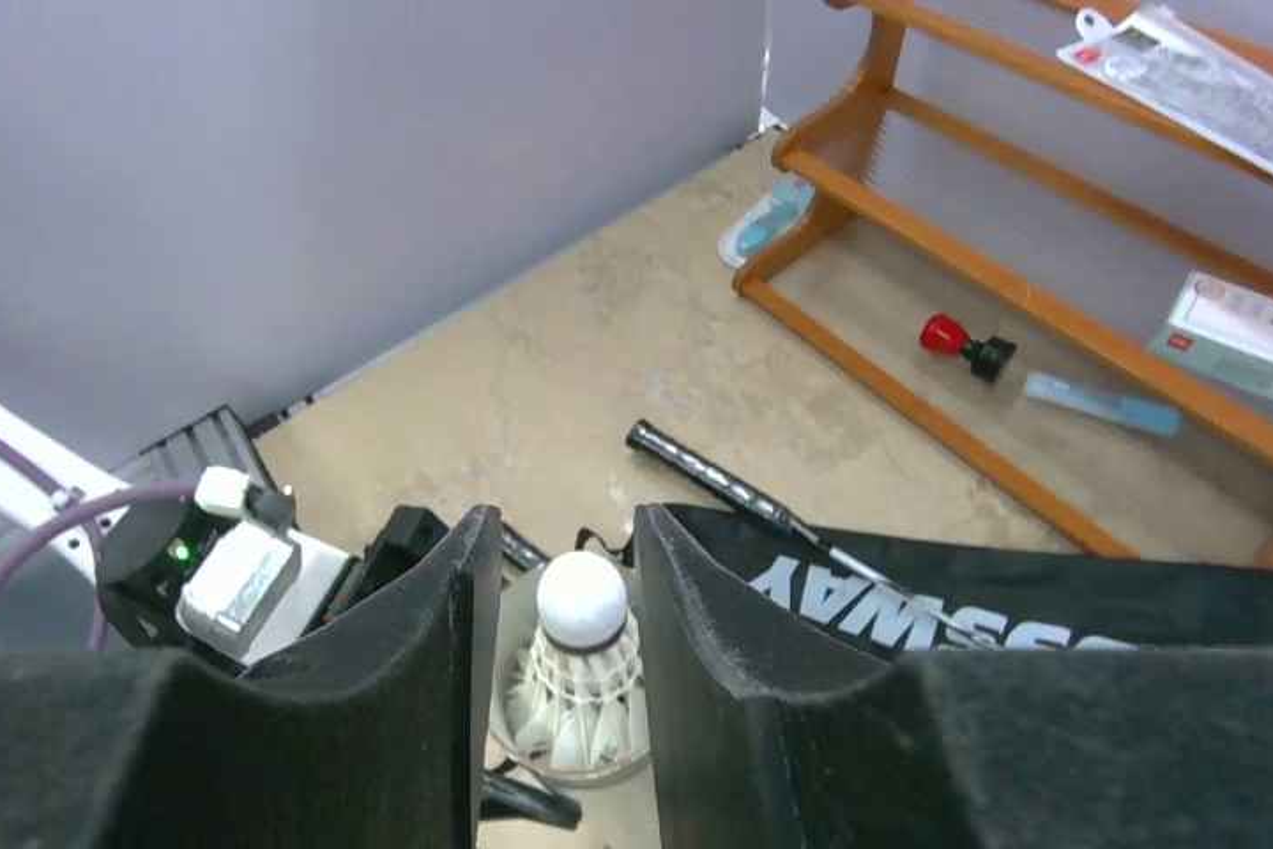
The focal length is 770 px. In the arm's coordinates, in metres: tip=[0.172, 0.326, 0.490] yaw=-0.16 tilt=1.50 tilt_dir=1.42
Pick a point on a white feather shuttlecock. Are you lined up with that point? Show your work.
White feather shuttlecock: pixel (579, 720)
Spot straight below the gripper: (612, 673)
Gap right in the image ≈ -0.011 m
Gap up in the image ≈ -0.012 m
Image right, in the arm's axes = (cos(yaw), sin(yaw)) = (cos(-0.16), sin(-0.16)) = (0.987, -0.159)
Image up, in the arm's axes = (-sin(yaw), cos(yaw)) = (0.159, 0.987)
Move = gap right · image right + gap up · image up = -0.011 · (0.987, -0.159) + (-0.012) · (0.159, 0.987) = (-0.013, -0.010) m
New position = tip + move = (0.172, 0.326) + (-0.013, -0.010) = (0.159, 0.316) m
Length of the move = √((-0.013)² + (-0.010)²) = 0.016 m
Lined up (within 0.02 m)? 0.016 < 0.02, so yes
